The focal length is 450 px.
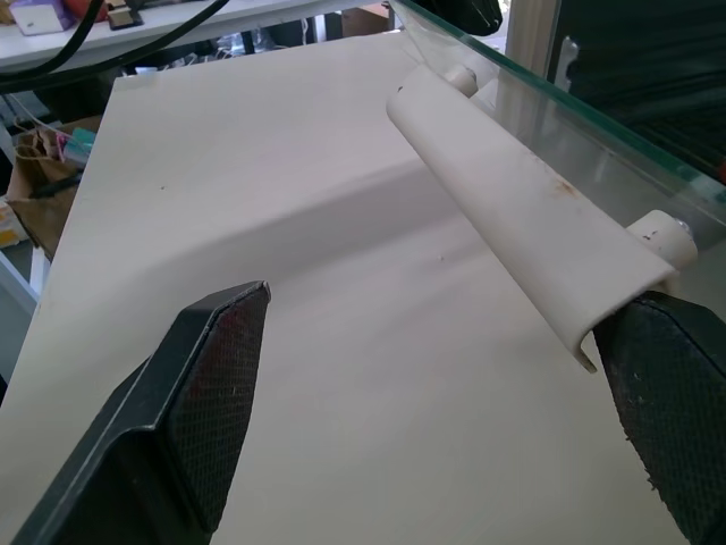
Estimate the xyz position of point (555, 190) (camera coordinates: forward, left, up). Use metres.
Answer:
(0.097, -0.043, 0.018)

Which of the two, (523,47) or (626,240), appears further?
(523,47)

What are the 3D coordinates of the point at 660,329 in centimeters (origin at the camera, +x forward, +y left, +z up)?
(7.2, -4.9, -0.9)

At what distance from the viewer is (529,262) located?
0.094m

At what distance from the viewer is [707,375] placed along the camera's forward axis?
0.064 metres

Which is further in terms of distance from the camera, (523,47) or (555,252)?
(523,47)

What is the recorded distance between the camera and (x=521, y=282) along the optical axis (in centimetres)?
9.9

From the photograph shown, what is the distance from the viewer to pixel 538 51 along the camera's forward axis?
10.63 inches

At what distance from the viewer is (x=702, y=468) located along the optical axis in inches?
2.52

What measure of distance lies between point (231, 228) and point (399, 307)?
0.159m

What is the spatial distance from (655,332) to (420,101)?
0.103 metres

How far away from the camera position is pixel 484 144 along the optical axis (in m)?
0.119

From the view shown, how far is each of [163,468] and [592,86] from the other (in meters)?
0.328

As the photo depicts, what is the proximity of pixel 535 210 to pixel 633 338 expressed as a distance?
33 millimetres

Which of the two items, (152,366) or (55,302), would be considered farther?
(55,302)

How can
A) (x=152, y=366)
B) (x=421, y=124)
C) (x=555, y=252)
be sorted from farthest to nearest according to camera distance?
(x=421, y=124)
(x=555, y=252)
(x=152, y=366)

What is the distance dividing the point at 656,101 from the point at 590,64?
0.206 ft

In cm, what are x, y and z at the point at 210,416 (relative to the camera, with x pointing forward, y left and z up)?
(6.9, 2.3, -2.2)

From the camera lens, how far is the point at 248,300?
0.300 feet

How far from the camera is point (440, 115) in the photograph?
138 mm

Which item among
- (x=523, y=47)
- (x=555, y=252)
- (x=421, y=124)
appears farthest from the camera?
(x=523, y=47)

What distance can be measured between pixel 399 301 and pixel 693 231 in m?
0.188

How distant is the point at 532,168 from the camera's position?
4.10 inches
